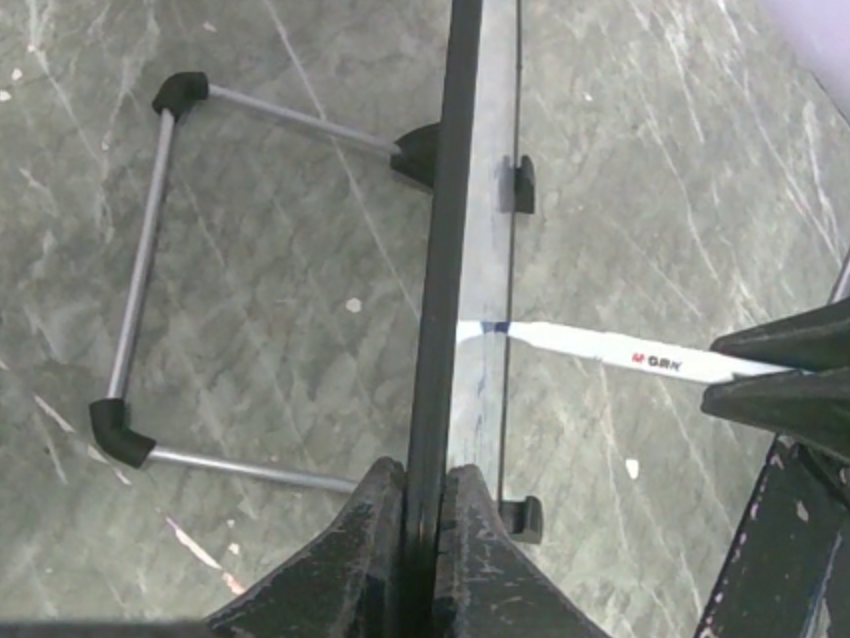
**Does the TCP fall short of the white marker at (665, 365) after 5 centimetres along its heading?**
yes

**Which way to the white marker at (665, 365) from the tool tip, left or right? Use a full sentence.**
Relative to my fingers, the white marker at (665, 365) is on my right.

